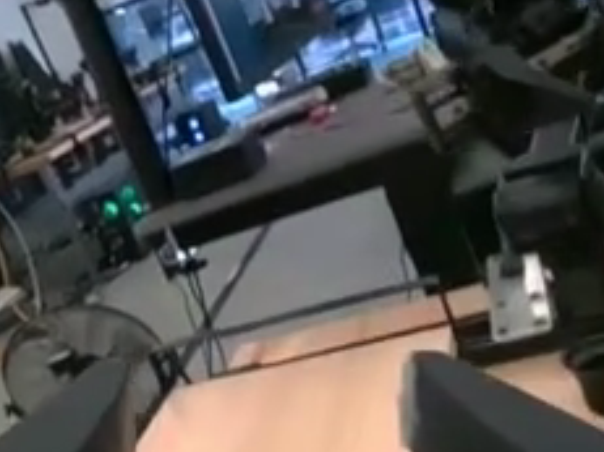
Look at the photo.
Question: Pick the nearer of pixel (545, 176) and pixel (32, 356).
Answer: pixel (545, 176)

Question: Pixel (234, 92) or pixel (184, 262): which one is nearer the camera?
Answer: pixel (234, 92)

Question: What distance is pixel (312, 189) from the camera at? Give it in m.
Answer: 1.117

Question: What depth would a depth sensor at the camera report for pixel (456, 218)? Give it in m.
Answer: 1.087

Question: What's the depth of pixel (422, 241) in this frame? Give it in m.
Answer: 1.112

